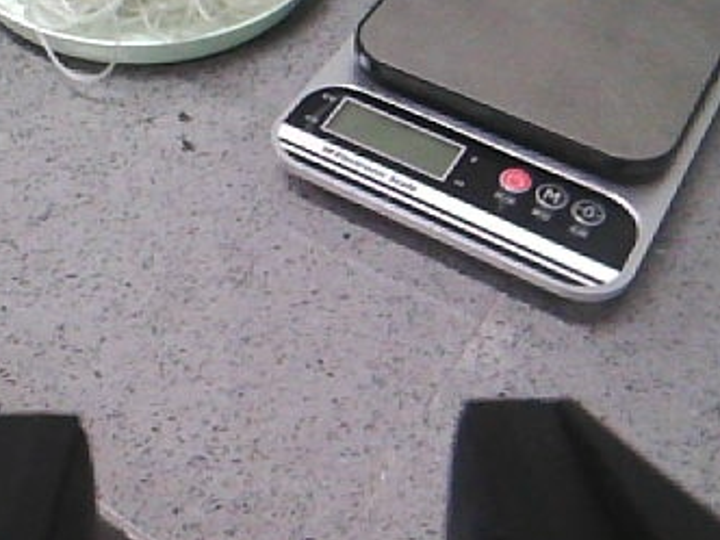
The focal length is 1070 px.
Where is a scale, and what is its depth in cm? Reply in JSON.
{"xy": [521, 100], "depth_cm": 41.8}
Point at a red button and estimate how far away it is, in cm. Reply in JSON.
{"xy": [517, 181], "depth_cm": 40.8}
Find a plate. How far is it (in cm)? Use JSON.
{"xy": [213, 40], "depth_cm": 46.7}
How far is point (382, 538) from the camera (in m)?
0.335
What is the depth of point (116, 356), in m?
0.378
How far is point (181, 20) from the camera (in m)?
0.464
